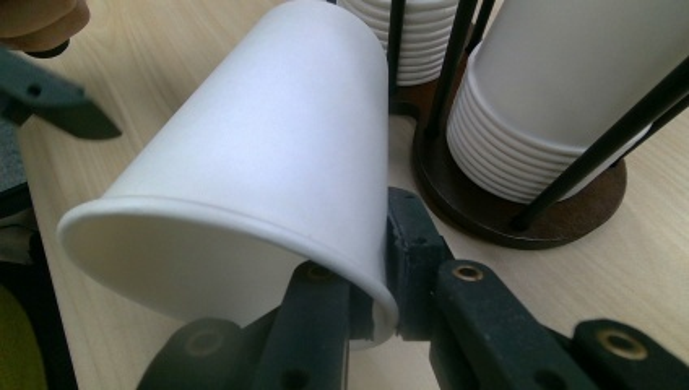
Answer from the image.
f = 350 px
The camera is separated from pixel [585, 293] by 16.1 centimeters.
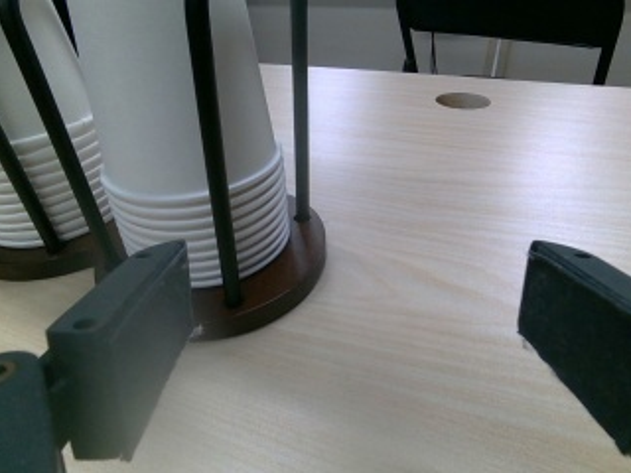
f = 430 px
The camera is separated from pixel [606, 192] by 25.1 centimeters.
